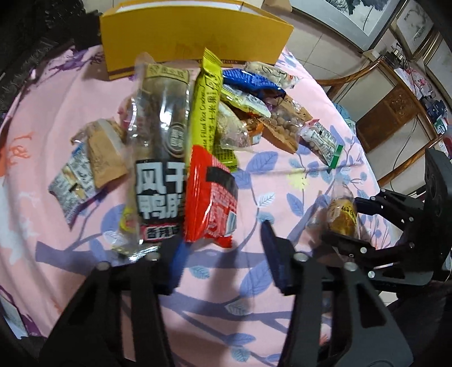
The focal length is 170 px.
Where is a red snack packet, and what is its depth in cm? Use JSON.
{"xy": [212, 190], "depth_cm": 10.8}
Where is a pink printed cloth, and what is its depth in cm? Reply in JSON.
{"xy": [226, 315], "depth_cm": 12.3}
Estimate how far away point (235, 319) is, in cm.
12.2
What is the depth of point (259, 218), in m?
0.171
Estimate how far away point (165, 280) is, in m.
0.065
